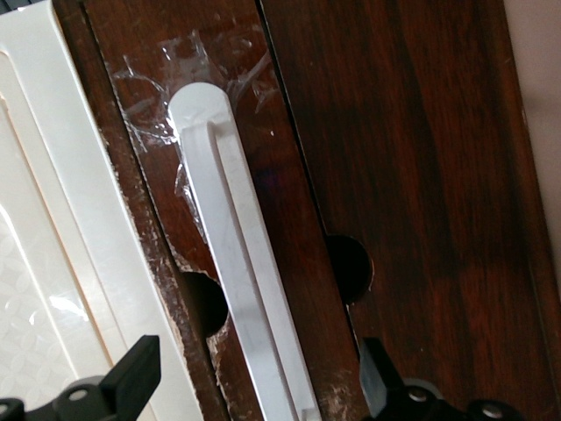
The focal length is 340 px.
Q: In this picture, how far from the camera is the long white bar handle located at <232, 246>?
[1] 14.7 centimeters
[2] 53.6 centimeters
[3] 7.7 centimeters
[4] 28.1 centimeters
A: [1] 14.7 centimeters
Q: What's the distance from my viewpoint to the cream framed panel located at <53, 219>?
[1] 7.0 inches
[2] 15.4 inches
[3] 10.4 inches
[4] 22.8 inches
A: [1] 7.0 inches
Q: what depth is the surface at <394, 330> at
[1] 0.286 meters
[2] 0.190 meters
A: [2] 0.190 meters
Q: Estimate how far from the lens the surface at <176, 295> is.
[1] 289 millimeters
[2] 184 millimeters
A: [2] 184 millimeters
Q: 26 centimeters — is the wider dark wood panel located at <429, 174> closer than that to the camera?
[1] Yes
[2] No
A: [1] Yes
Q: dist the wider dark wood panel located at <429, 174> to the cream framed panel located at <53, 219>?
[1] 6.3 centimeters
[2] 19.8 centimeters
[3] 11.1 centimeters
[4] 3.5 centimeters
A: [2] 19.8 centimeters
